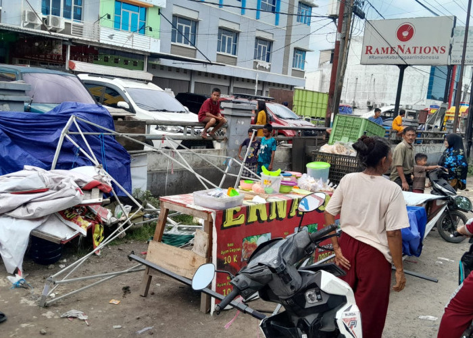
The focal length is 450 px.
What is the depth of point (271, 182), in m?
5.289
